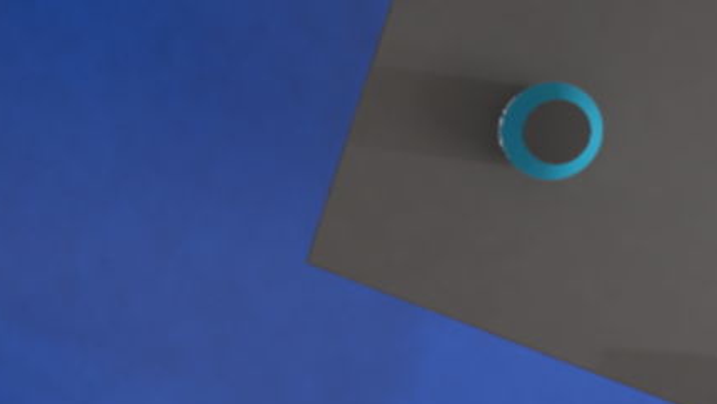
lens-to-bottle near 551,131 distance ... 33 cm
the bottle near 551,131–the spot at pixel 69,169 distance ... 107 cm
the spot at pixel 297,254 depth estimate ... 115 cm
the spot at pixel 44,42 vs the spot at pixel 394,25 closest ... The spot at pixel 394,25
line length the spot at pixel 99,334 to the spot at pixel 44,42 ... 52 cm
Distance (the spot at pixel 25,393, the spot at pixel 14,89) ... 56 cm
